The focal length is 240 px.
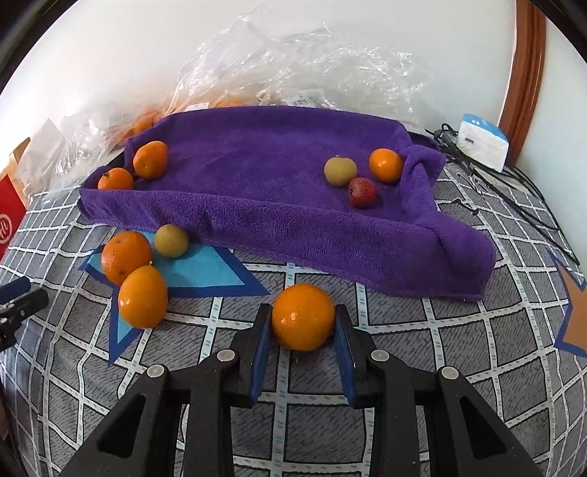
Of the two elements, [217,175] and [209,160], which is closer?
[217,175]

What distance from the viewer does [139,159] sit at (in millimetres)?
199

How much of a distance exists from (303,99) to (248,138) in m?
0.10

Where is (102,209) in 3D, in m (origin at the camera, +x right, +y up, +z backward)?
(-0.181, 0.030, -0.167)

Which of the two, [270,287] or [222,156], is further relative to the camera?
[222,156]

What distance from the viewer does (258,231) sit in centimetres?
13.9

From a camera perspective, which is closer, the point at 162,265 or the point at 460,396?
the point at 460,396

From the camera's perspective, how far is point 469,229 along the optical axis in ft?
0.38

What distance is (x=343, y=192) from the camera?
18.8cm

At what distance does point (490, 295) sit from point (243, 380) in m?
0.16

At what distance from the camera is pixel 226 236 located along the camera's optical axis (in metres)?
0.15

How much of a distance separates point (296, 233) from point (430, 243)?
7.6 centimetres

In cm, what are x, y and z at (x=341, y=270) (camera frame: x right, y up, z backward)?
(2.8, -1.9, -13.6)

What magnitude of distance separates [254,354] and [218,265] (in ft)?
0.28

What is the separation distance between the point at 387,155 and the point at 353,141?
0.264 ft

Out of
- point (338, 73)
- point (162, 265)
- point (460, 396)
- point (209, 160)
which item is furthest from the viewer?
point (338, 73)

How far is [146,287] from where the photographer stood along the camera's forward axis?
0.359 ft

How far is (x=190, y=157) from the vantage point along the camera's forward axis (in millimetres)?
244

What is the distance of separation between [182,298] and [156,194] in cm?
7.5

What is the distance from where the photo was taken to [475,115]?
344 mm

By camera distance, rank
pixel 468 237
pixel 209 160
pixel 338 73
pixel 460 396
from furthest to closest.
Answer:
pixel 338 73
pixel 209 160
pixel 468 237
pixel 460 396

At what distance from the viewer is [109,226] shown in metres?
0.18

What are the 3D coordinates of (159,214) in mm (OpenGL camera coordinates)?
(-98, 19, -151)
